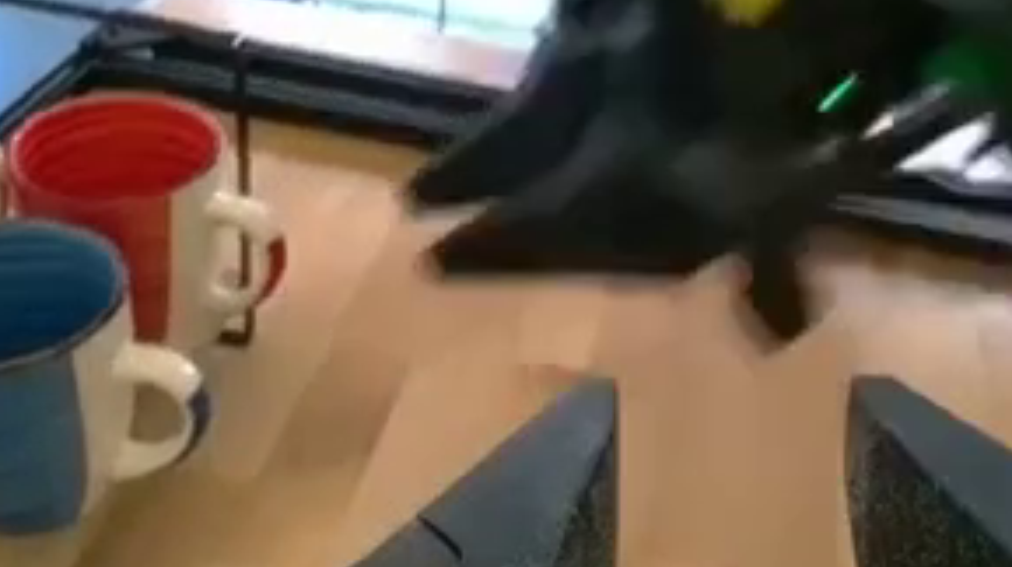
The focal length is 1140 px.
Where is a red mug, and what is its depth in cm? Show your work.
Location: (117, 159)
Endpoints: (53, 105), (256, 303)
Span in pixels = sqrt((256 - 53)**2 + (303 - 105)**2) = 284 px
Physical span ~ 13.2 cm
Depth = focal length * physical span / span in pixels = 1140 * 13.2 / 284 = 53.0 cm
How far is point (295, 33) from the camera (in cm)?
86.6
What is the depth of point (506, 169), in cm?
38.7
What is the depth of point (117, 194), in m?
0.502
